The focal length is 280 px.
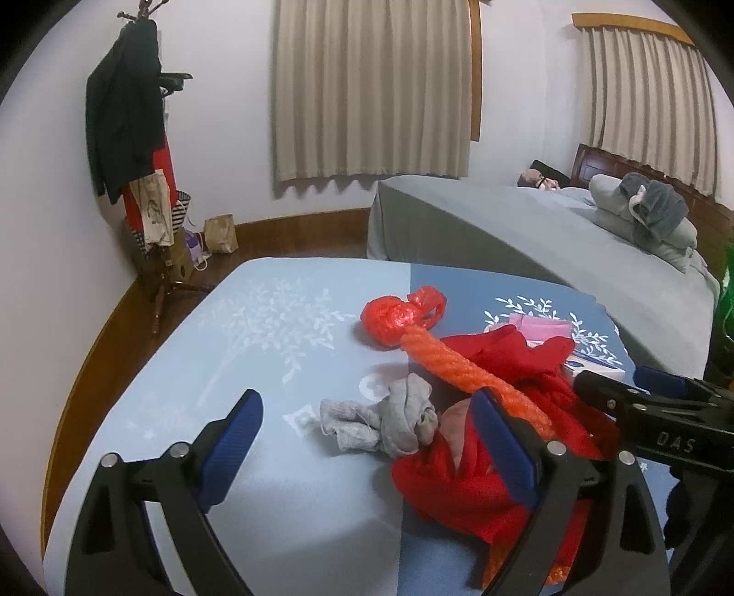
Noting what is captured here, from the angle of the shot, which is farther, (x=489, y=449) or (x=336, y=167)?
(x=336, y=167)

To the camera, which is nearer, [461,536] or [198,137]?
[461,536]

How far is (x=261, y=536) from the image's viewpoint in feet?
0.400

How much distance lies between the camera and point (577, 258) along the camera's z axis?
636 mm

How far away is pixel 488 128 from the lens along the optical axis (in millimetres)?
1973

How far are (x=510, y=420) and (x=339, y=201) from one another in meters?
2.100

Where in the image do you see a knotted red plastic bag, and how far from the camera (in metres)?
(395, 317), 0.256 metres

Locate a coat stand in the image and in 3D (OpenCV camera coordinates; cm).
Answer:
[159,306], at (-98.1, -3.3, 107.1)

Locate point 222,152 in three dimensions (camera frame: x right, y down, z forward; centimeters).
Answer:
(-96.3, -107.1, 148.2)

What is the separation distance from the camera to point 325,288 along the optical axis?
35.8cm

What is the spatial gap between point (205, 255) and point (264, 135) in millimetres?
919

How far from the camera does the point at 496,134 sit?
2028 millimetres

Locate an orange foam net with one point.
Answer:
(464,367)

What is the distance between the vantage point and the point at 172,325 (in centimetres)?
110.3

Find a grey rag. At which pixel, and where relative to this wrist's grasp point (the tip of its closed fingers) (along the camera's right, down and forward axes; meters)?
[395,422], offset (0.016, 0.027, 0.021)

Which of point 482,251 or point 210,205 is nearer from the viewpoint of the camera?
point 482,251

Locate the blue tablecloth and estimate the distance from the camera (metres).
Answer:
(275, 321), 0.300 metres

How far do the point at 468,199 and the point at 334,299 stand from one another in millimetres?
1009

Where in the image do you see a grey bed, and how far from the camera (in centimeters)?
(528,229), 81.3 centimeters

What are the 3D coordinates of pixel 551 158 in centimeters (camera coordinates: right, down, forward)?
(195.7, -163.5, 217.8)

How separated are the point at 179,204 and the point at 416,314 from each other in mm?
1474

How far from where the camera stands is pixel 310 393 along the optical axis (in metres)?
0.222

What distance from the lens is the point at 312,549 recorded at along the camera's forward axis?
120mm
